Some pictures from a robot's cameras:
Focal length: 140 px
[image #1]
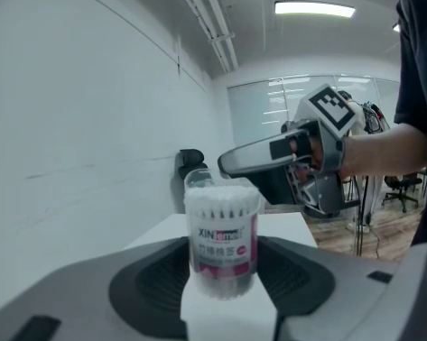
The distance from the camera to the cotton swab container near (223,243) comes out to 0.08 m.
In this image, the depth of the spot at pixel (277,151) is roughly 0.13 m.
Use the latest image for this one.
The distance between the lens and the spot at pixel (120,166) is 0.70 m.
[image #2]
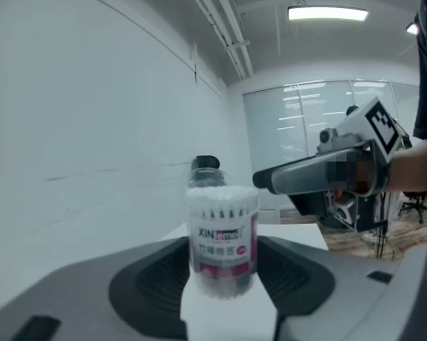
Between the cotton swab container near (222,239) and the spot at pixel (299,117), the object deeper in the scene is the spot at pixel (299,117).
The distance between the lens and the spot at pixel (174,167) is 1.04 m.
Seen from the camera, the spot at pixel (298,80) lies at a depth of 2.11 m.
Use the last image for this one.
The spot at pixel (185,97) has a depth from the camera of 1.25 m.
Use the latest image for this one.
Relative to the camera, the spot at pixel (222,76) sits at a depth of 2.50 m.
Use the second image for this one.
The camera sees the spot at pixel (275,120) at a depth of 2.42 m.
